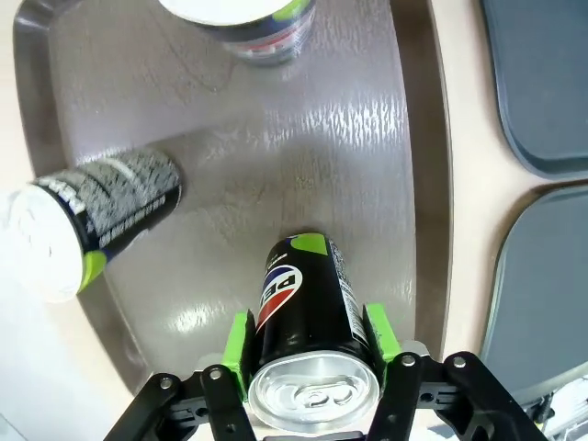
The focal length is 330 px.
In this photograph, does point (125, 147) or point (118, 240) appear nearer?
point (118, 240)

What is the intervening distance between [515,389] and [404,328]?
0.653 feet

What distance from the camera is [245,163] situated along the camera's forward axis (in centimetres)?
21.0

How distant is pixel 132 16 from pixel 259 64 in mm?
98

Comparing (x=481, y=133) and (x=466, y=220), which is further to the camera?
(x=466, y=220)

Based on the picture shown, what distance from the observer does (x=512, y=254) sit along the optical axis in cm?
22.8

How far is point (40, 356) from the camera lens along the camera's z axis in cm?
30.3

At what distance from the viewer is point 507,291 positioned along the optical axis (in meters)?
0.24

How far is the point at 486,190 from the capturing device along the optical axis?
214 mm

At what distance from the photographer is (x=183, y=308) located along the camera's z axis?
0.25 meters

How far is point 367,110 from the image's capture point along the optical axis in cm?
19.6

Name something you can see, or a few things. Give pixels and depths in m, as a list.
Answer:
- logo can (303,295): 0.134 m
- brown tray (276,155): 0.208 m

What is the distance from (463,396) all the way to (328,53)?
189 millimetres

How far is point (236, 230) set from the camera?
0.23m

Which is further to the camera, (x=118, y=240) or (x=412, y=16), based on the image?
(x=412, y=16)

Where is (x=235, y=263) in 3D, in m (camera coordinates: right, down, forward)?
(-0.041, 0.027, 0.235)

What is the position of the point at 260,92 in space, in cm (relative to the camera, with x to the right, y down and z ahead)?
(-2.0, -8.2, 19.4)

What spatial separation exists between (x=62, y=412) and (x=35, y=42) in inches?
19.06
